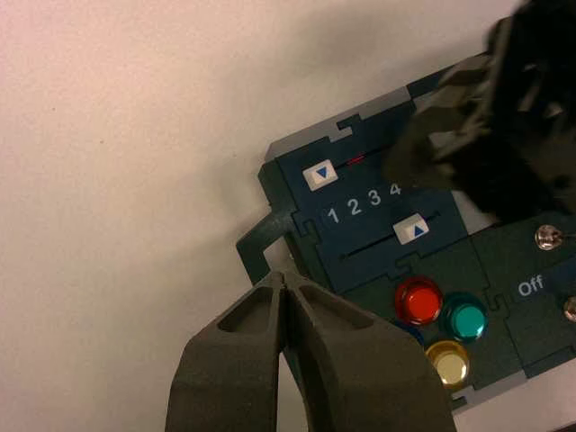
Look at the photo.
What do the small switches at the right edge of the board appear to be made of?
They appear to be made of shiny metal.
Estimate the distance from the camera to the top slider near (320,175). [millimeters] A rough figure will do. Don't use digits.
two hundred fifty-seven millimetres
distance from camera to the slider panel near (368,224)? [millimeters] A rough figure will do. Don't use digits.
two hundred sixty-three millimetres
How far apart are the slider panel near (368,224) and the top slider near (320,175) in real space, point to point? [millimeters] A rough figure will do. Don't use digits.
forty-six millimetres
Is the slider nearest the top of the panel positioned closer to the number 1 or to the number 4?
Closer to the number 1
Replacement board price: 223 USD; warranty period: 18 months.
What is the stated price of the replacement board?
223 USD
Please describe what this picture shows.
The picture shows a dark board with numbered sliders, coloured round buttons and metal switches resting on a pale surface, with dark gripper parts visible at the edges.
